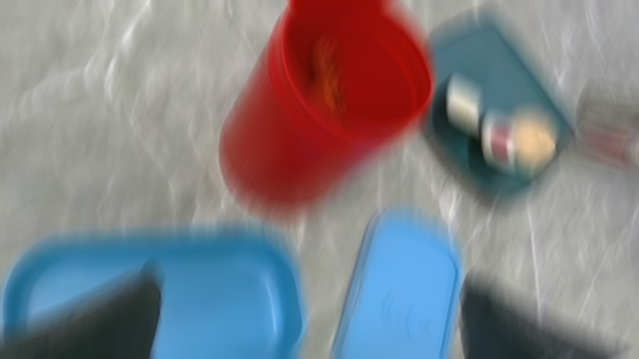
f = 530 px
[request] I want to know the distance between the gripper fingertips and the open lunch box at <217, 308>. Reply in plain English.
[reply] Close to 25.9 cm.
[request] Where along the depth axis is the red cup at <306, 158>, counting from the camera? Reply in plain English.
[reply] Depth: 34.6 cm.
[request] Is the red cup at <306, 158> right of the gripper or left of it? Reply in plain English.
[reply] Confirmed: left.
